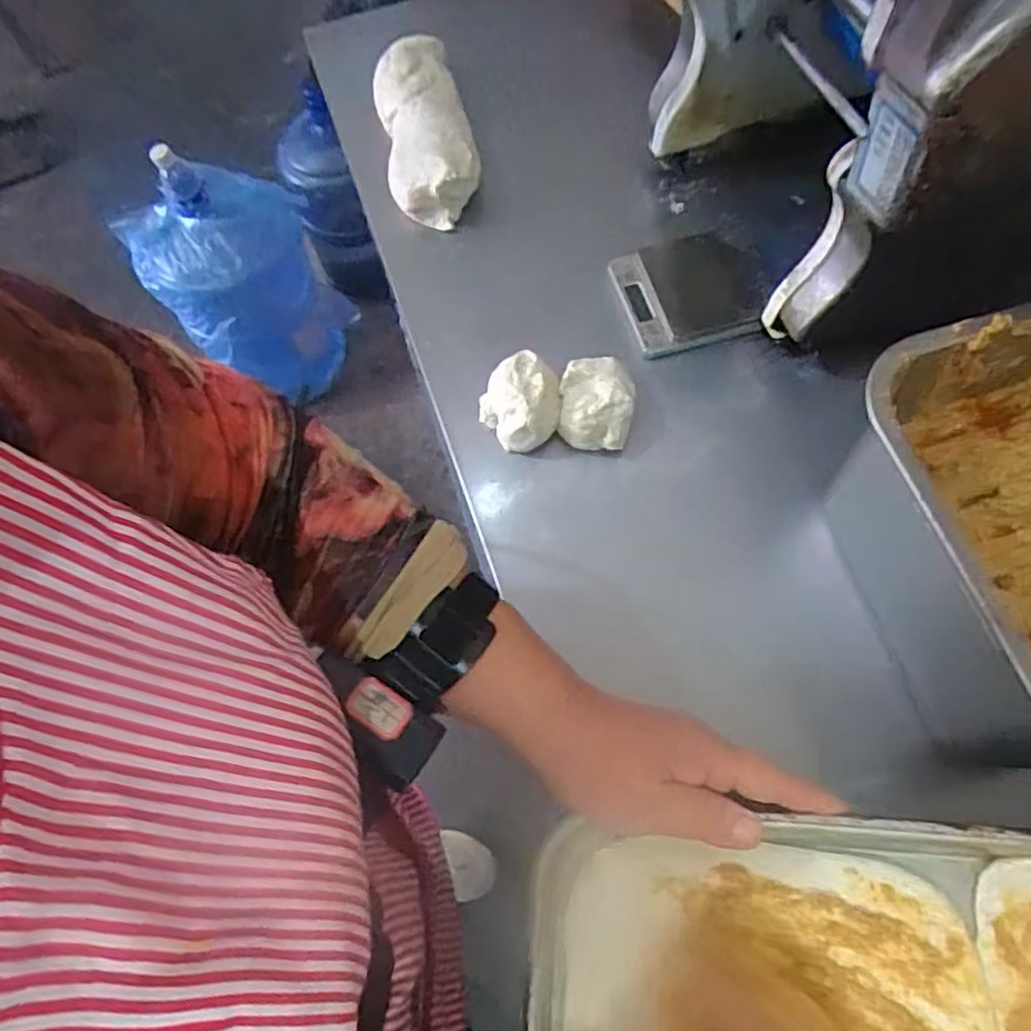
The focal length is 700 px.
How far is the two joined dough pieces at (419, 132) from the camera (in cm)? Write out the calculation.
Edges: (411, 34), (446, 232)
Actual size ≈ 19.3 cm
Size in pixels = √((446 - 411)² + (232 - 34)²) = 201 px
Depth = focal length × actual size / size in pixels = 700 × 19.3 / 201 = 67.2 cm
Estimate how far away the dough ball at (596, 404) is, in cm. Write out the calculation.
Edges: (596, 357), (596, 452)
Actual size ≈ 7.5 cm
Size in pixels = 452 - 357 = 95 px
Depth = focal length × actual size / size in pixels = 700 × 7.5 / 95 = 55.3 cm
